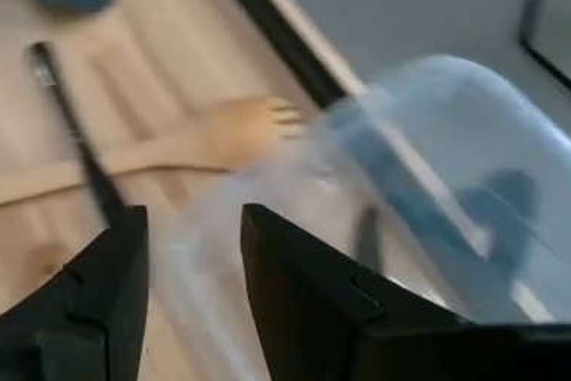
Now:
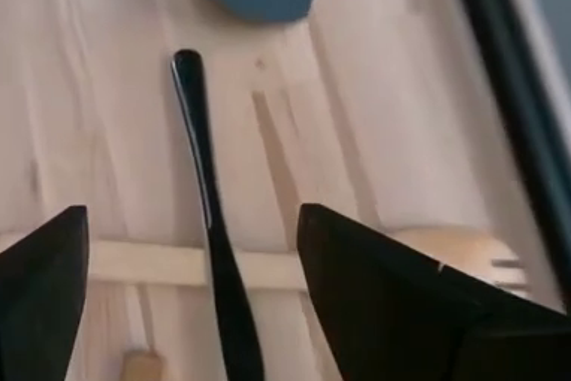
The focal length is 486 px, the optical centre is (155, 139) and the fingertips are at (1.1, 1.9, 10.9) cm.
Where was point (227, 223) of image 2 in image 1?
[86, 138]
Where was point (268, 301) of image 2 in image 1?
[128, 179]
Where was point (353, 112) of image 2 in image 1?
[160, 51]
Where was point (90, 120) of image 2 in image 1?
out of view
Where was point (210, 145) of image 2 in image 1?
[65, 95]
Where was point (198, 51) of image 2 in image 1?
[45, 42]
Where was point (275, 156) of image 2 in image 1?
[113, 90]
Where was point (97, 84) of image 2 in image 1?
out of view
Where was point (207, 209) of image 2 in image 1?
[71, 135]
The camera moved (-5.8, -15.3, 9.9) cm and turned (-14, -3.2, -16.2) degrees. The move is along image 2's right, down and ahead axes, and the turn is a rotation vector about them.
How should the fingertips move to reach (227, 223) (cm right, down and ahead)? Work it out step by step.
Match in image 1: (86, 138)
Lens distortion: small
Without the rotation = (86, 138) rotated by (14, 3.2, 16.2) degrees = (132, 2)
Parallax in y = 2 − 223 = -221 px
Pixels from centre = 2 − 139 = -137 px
Depth = (focal length × move down − pixels from centre × move ahead) / parallax = (486 × (-15.3) − (-137) × 9.9) / (-221) = (-7435.8 − (-1356.3)) / (-221) = -6079.5 / (-221) = 27.5 cm
Right of the camera = (x − centre x) × depth / focal length = (227 − 155) × 27.5 / 486 = 4.1 cm
Down from the camera = (y − centre y) × depth / focal length = (223 − 139) × 27.5 / 486 = 4.8 cm
Offset = (right, down, depth) − fingertips = (4.1, 4.8, 27.5) − (1.1, 1.9, 10.9) = (3.0, 2.9, 16.6) cm
Between the fingers? no
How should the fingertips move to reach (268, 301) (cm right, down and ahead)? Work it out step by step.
Match in image 1: (128, 179)
Lens distortion: small
Without the rotation = (128, 179) rotated by (14, 3.2, 16.2) degrees = (161, 56)
Parallax in y = 56 − 301 = -245 px
Pixels from centre = 56 − 139 = -83 px
Depth = (focal length × move down − pixels from centre × move ahead) / parallax = (486 × (-15.3) − (-83) × 9.9) / (-245) = (-7435.8 − (-821.7)) / (-245) = -6614.1 / (-245) = 27.0 cm
Right of the camera = (x − centre x) × depth / focal length = (268 − 155) × 27.0 / 486 = 6.3 cm
Down from the camera = (y − centre y) × depth / focal length = (301 − 139) × 27.0 / 486 = 9.0 cm
Offset = (right, down, depth) − fingertips = (6.3, 9.0, 27.0) − (1.1, 1.9, 10.9) = (5.2, 7.1, 16.1) cm
Between the fingers? no
